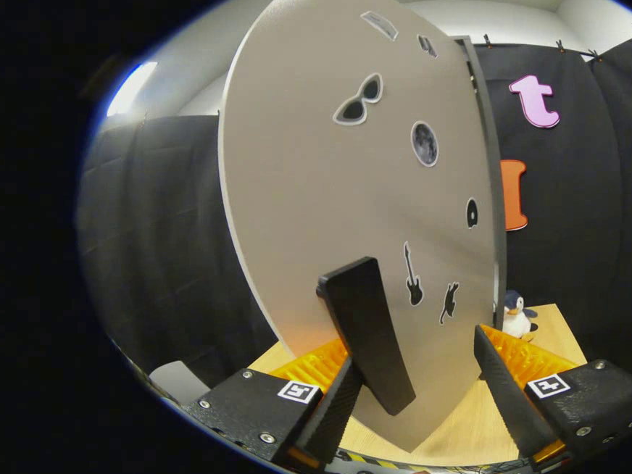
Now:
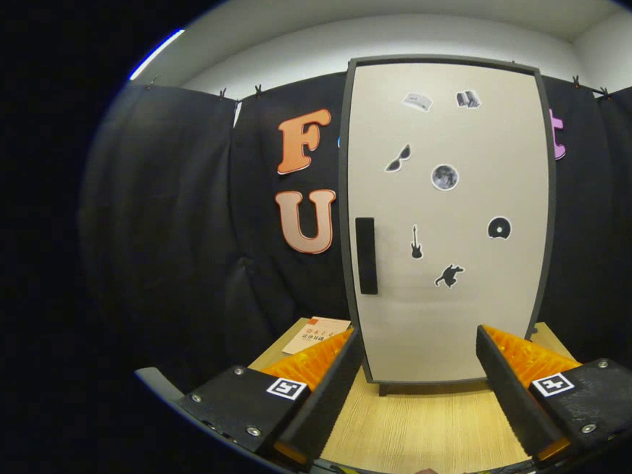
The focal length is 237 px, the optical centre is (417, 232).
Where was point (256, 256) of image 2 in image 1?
hidden
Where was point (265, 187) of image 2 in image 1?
hidden
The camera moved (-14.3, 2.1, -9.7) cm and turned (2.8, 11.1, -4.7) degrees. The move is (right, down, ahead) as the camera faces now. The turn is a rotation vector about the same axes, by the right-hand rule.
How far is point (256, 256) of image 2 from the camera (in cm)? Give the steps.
Same point in image 1: hidden, so can't triangulate
Depth ≈ 96.7 cm
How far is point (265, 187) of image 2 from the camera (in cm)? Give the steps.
Same point in image 1: hidden, so can't triangulate
Depth ≈ 92.6 cm
